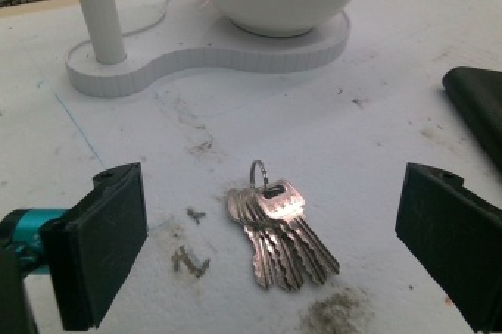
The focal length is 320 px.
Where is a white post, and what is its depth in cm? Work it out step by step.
Pixel: (109, 27)
Endpoints: (90, 34), (120, 26)
Size in pixels = √((120 - 90)² + (34 - 26)²) = 31 px
Real size ≈ 1.9 cm
Depth = focal length · real size / size in pixels = 320 · 1.9 / 31 = 19.6 cm
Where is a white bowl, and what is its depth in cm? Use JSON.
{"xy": [267, 18], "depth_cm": 22.7}
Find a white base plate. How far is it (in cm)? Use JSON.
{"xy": [192, 40], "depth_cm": 24.3}
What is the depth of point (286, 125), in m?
0.20
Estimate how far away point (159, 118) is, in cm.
20.0
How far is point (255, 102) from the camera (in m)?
0.22
